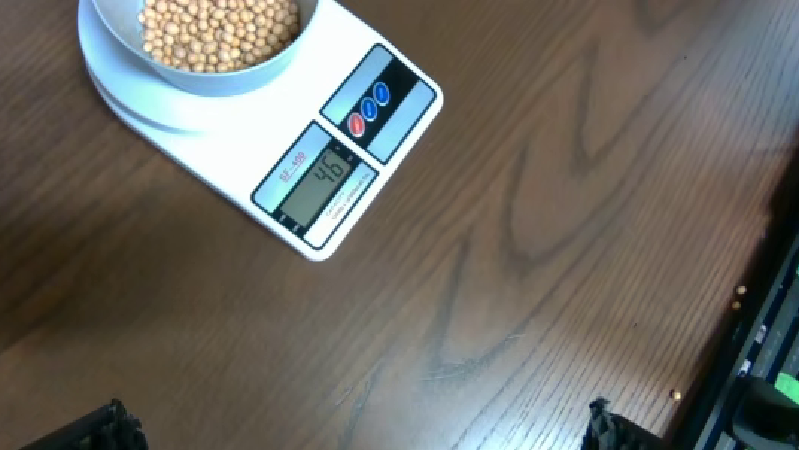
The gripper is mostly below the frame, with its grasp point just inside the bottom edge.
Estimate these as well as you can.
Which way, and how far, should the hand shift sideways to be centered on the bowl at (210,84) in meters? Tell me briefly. I'd say 0.082m to the left.
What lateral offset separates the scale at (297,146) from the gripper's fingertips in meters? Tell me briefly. Close to 0.044m to the left.
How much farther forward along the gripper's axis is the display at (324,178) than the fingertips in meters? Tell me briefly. Close to 0.235m.
